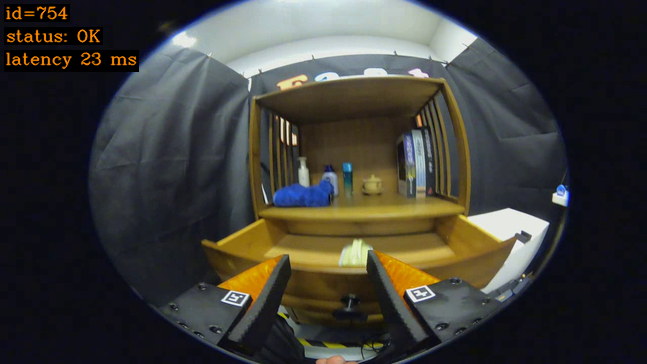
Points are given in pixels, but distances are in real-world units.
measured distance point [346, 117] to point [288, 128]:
26.0 centimetres
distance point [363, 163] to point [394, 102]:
32.7 centimetres
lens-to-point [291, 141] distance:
67.1 centimetres
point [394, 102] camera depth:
45.7 centimetres
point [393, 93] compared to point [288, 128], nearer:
point [393, 93]
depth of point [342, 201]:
53.7 centimetres
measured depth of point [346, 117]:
63.7 centimetres
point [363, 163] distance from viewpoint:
68.4 centimetres
